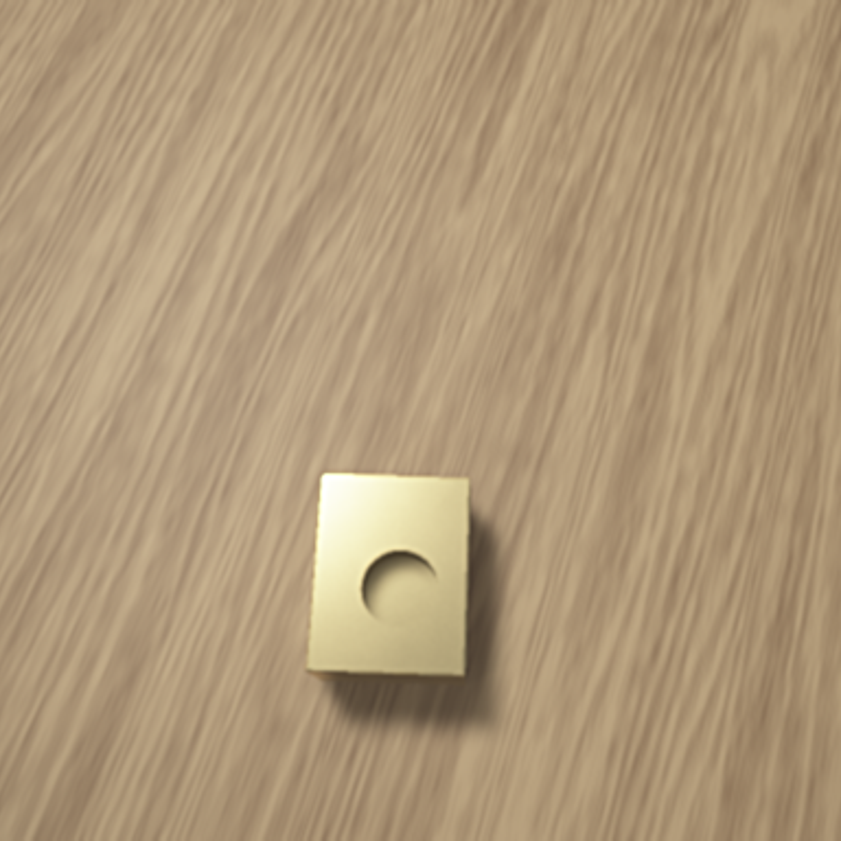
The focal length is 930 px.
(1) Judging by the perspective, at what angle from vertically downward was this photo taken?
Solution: 21°
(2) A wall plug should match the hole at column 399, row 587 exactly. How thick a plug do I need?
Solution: 1 inch
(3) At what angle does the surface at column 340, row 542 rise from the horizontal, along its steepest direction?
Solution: 0°
